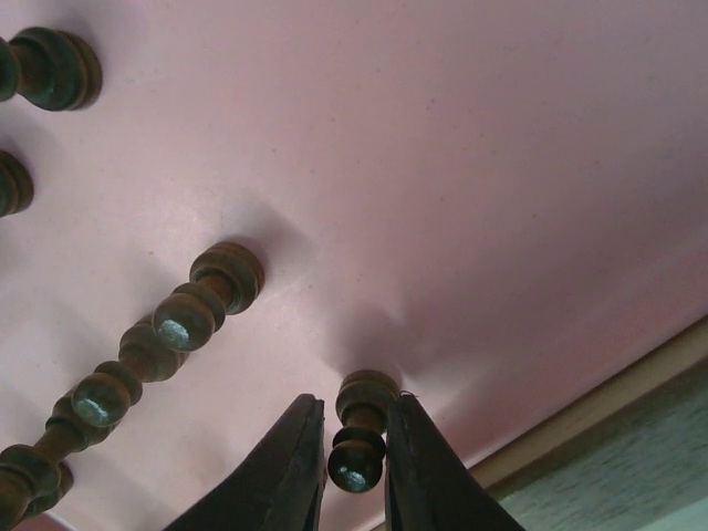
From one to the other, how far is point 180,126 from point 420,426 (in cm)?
7.7

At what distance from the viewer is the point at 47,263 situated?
111 mm

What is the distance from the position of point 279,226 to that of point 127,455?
0.304 ft

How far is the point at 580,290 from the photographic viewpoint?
9.1 centimetres

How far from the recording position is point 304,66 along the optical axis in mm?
84

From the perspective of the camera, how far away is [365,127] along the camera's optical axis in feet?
0.282

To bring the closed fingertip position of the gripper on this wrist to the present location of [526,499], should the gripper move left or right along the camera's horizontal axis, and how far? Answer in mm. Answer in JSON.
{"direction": "right", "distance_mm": 34}

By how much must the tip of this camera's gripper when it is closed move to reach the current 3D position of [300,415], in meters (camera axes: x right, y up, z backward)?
(-0.011, 0.006, 0.017)

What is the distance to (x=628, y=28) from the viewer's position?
73 millimetres

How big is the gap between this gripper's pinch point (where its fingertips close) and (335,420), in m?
0.021

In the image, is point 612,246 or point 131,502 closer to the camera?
point 612,246

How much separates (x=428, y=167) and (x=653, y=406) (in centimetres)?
6.0

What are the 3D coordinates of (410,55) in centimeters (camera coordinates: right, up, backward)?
(1.0, 3.9, -8.0)

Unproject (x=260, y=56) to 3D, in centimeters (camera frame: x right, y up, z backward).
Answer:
(-1.8, 4.1, -8.4)

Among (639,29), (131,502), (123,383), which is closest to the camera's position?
(639,29)

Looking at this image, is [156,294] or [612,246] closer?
[612,246]

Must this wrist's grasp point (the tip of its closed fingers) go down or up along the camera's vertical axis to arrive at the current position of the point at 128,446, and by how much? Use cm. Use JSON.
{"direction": "down", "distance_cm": 2.1}

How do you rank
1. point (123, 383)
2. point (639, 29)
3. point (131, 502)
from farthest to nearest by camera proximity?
1. point (131, 502)
2. point (123, 383)
3. point (639, 29)

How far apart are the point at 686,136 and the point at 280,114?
76 millimetres

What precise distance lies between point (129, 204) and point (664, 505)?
0.128 meters

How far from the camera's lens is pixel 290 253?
98 mm

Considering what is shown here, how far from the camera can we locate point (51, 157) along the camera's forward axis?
99 mm

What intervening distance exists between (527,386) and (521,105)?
0.060 m

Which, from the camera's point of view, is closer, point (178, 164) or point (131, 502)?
point (178, 164)

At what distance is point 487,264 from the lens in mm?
92

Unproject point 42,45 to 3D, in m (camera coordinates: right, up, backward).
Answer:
(-0.059, 0.041, -0.081)

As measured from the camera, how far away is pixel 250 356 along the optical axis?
0.363 feet
